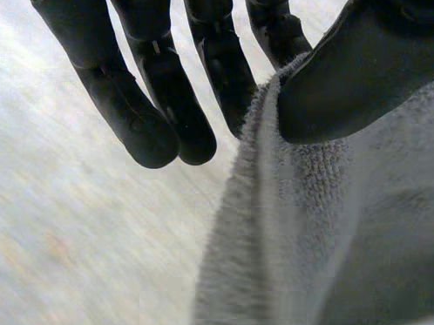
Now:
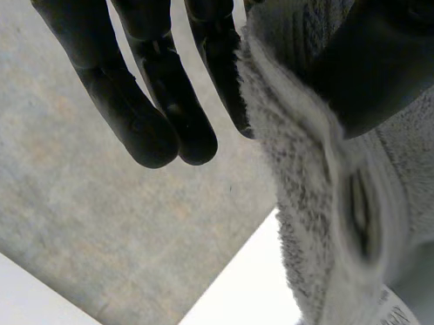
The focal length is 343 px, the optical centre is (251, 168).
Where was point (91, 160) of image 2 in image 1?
out of view
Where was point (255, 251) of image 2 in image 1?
out of view
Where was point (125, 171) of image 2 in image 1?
out of view
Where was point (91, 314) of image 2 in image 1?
out of view
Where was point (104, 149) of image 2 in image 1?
[49, 311]
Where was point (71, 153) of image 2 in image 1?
[6, 315]
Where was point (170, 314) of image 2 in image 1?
out of view
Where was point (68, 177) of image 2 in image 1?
out of view
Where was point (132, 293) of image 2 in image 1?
out of view
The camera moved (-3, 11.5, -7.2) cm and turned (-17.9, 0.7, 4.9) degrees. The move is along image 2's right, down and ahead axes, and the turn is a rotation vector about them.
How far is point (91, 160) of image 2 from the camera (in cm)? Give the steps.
In image 1: out of view, so can't triangulate
Depth by eye ≈ 64.5 cm
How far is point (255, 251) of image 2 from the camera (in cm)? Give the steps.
In image 1: out of view, so can't triangulate
Depth by eye ≈ 65.3 cm
